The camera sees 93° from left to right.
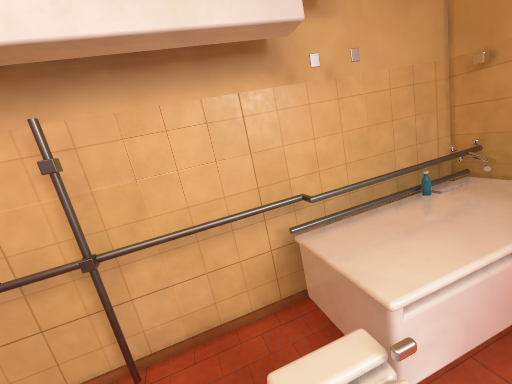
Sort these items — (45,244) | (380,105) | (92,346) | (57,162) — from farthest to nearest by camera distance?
(380,105) → (92,346) → (45,244) → (57,162)

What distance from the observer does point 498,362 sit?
3.602 ft

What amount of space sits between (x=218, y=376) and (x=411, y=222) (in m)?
1.351

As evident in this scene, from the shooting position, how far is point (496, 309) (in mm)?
1046

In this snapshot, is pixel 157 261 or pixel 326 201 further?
pixel 326 201

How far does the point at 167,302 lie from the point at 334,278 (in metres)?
0.986

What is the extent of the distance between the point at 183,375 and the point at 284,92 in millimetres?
1737

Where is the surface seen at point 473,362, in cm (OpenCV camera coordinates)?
(100.1, 78.5, 111.9)

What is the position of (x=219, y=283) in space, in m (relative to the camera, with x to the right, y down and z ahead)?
(-0.232, 0.582, 1.546)

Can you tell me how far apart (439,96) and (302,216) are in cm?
143.4

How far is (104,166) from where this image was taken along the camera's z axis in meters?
1.247

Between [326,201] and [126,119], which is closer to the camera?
[126,119]

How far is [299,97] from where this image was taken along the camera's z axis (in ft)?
4.977

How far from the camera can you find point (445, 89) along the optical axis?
1.878 m

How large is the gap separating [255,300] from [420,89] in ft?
6.358

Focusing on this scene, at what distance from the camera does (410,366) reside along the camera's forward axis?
924 mm

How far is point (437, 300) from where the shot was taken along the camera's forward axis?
3.018ft

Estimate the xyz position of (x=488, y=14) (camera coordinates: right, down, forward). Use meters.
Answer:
(1.499, -1.144, 1.567)

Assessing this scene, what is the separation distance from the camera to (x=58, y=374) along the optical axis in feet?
4.378

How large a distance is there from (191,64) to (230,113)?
319mm

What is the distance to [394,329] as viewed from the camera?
2.869 ft

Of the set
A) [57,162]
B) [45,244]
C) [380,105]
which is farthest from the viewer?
[380,105]
